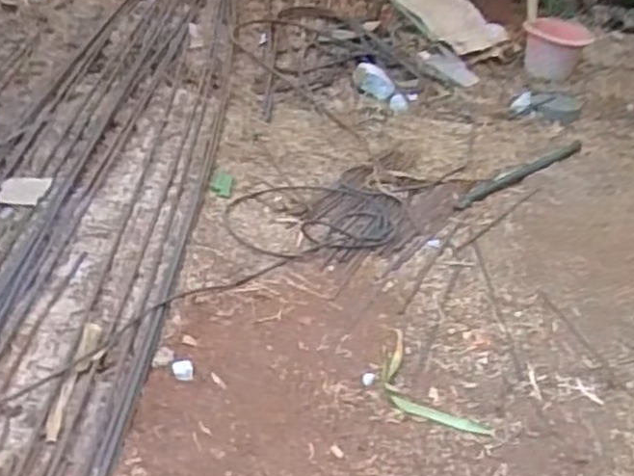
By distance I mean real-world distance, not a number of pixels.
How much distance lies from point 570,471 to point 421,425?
0.799 feet

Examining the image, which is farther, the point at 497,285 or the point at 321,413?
the point at 497,285

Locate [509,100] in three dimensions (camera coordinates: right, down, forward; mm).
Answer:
(603, -431, 2266)

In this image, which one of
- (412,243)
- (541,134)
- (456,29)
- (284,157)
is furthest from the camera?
(456,29)

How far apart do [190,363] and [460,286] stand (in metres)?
0.59

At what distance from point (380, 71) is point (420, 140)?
0.40 metres

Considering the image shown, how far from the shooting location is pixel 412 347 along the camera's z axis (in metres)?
1.36

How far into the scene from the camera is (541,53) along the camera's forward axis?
94.63 inches

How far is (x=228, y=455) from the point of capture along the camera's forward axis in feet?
3.71

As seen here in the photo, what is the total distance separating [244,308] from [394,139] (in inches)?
29.71

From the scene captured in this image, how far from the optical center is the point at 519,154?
1997mm

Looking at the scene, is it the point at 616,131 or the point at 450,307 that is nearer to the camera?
the point at 450,307

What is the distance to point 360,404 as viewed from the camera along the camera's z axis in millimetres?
1247

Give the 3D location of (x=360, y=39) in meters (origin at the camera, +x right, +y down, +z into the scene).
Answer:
(0.147, -0.665, 2.414)

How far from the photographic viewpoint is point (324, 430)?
1.20 m

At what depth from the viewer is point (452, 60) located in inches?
92.18

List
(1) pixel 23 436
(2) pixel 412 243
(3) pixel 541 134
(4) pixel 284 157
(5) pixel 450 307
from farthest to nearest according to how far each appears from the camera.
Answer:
(3) pixel 541 134 → (4) pixel 284 157 → (2) pixel 412 243 → (5) pixel 450 307 → (1) pixel 23 436

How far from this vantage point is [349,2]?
7.848 feet

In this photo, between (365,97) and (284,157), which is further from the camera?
(365,97)

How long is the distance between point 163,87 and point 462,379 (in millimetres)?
1356

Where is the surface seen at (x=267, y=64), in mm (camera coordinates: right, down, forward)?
(-164, -576, 2381)

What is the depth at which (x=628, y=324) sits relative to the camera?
1.46 metres

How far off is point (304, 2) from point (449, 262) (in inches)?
50.79
